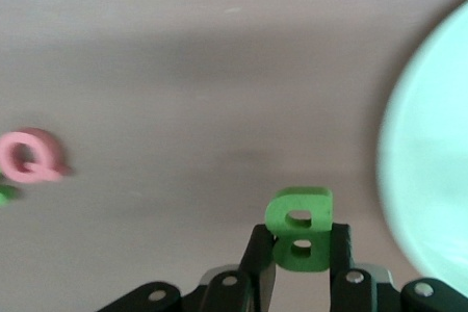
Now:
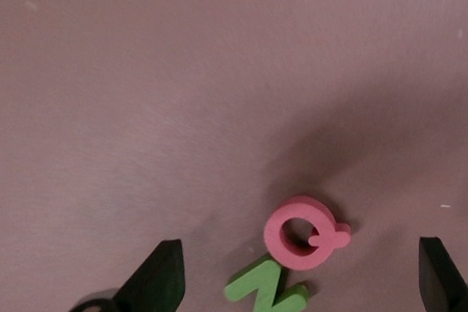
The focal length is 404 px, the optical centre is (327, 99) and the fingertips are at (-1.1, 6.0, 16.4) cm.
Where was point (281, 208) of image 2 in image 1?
[17, 132]
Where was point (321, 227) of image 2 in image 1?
[42, 160]
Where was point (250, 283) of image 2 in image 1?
out of view
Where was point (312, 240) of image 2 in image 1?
[30, 165]
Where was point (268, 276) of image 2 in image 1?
out of view
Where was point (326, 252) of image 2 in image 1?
[37, 177]
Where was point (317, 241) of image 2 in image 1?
[32, 168]
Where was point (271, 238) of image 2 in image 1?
out of view
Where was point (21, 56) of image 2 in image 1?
out of view
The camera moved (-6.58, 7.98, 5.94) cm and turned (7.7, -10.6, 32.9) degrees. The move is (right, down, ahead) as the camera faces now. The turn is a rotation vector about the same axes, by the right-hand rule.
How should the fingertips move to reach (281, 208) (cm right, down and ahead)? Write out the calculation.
Match in image 1: (17, 132)
Lens distortion: small
With the camera's turn undone = (17, 132) rotated by (-7.7, 10.6, -32.9) degrees = (183, 313)
Parallax in y = 313 - 208 = 105 px
Pixels from centre = 313 - 99 = 214 px
Depth = (focal length · move down - pixels from centre · move ahead) / parallax = (404 · 7.98 - 214 · 5.94) / 105 = (3223.92 - 1271.16) / 105 = 1952.76 / 105 = 18.6 cm
Right of the camera = (x - centre x) · depth / focal length = (281 - 327) · 18.6 / 404 = -2.1 cm
Down from the camera = (y - centre y) · depth / focal length = (208 - 99) · 18.6 / 404 = 5.0 cm
From the fingertips = (right, down, depth) - fingertips = (-2.1, 5.0, 18.6) - (-1.1, 6.0, 16.4) = (-1.0, -1.0, 2.2) cm
Is that point where the fingertips would close? no
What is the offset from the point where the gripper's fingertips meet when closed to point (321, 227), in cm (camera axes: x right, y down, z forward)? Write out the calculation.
Match in image 1: (42, 160)
Lens distortion: small
With the camera's turn undone = (42, 160) rotated by (-7.7, 10.6, -32.9) degrees = (214, 327)
Parallax in x = 214 - 321 = -107 px
Pixels from centre = 214 - 327 = -113 px
Depth = (focal length · move right - pixels from centre · move ahead) / parallax = (404 · (-6.58) - (-113) · 5.94) / (-107) = (-2658.32 - (-671.22)) / (-107) = -1987.1 / (-107) = 18.6 cm
Right of the camera = (x - centre x) · depth / focal length = (321 - 327) · 18.6 / 404 = -0.3 cm
Down from the camera = (y - centre y) · depth / focal length = (227 - 99) · 18.6 / 404 = 5.9 cm
From the fingertips = (right, down, depth) - fingertips = (-0.3, 5.9, 18.6) - (-1.1, 6.0, 16.4) = (0.8, -0.1, 2.2) cm
Is that point where the fingertips would close? no
